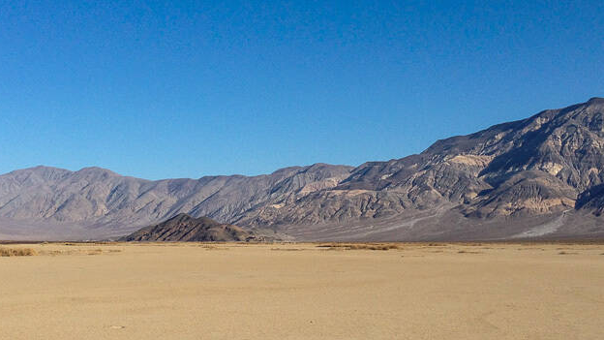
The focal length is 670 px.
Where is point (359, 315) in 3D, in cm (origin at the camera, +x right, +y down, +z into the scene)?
(115, 291, 1369)

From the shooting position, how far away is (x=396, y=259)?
38648 mm

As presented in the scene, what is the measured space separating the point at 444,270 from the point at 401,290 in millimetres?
9373

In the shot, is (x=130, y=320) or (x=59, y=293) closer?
(x=130, y=320)

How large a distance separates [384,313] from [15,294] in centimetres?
975

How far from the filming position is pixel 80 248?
216 feet

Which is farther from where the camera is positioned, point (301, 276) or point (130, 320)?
point (301, 276)

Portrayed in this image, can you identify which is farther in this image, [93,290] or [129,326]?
[93,290]

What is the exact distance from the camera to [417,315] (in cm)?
1363

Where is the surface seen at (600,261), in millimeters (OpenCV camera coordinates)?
(15790, 4797, 36532)

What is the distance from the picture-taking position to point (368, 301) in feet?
52.9

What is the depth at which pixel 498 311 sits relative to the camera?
46.8 feet

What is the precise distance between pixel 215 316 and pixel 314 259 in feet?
87.0

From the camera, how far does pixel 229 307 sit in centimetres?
1479

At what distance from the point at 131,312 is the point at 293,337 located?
14.9 feet

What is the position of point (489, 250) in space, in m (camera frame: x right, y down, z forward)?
(16.47, 7.06, 60.31)

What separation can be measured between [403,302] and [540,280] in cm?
878

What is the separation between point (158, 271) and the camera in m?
26.9

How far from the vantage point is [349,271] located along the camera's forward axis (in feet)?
89.7

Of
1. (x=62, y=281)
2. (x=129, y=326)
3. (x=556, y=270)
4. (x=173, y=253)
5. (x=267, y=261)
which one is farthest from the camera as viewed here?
(x=173, y=253)

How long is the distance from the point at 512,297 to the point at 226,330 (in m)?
8.47

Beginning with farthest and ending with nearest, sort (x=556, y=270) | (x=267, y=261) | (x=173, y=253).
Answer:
(x=173, y=253) > (x=267, y=261) > (x=556, y=270)

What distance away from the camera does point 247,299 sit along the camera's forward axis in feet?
53.8
